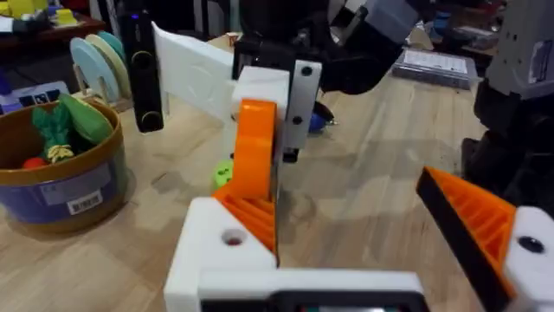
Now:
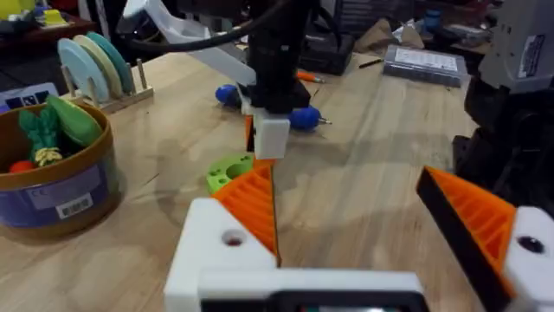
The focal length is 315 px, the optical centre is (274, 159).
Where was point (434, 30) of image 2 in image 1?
[443, 32]
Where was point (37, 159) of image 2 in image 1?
[49, 155]
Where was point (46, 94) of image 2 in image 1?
[57, 92]
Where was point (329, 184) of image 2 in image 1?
[335, 185]
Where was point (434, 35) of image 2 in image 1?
[443, 36]
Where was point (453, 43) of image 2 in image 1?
[463, 45]
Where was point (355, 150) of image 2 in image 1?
[362, 151]
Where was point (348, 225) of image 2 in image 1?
[354, 226]
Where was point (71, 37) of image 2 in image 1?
[83, 37]
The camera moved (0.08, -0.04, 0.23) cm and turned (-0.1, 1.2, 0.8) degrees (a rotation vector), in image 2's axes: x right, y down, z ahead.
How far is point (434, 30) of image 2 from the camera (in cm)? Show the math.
Match in image 1: (443, 32)
Lens distortion: small
Without the rotation = (443, 32) rotated by (0.1, -1.2, -0.8) degrees = (433, 30)
Parallax in x = 433 - 434 = -1 px, too small to triangulate
Depth ≈ 141.7 cm
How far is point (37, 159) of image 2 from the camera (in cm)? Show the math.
Match in image 1: (49, 155)
Lens distortion: small
Without the rotation = (49, 155) rotated by (0.1, -1.2, -0.8) degrees = (39, 158)
Parallax in x = 39 - 37 = 2 px, too small to triangulate
Depth ≈ 31.8 cm
